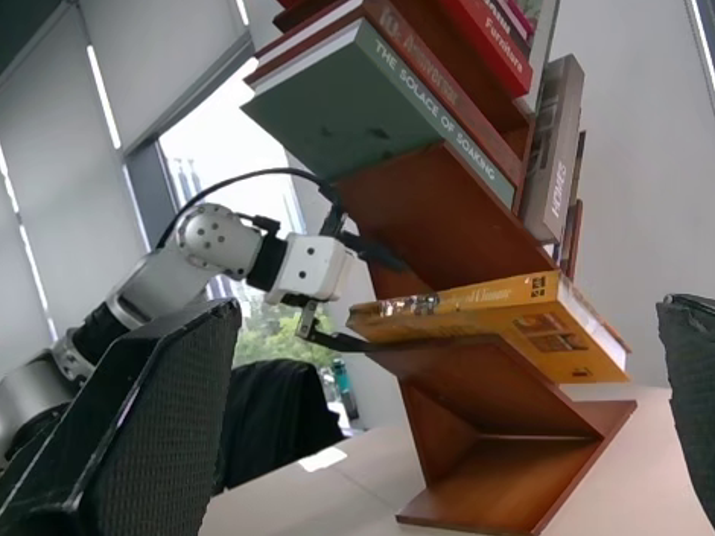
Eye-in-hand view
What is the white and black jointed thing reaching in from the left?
A robot arm
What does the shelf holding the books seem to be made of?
It seems to be made of reddish-brown wood.
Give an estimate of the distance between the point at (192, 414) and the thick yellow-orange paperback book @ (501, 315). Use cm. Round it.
42 centimeters
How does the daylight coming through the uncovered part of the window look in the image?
Very bright and washed out
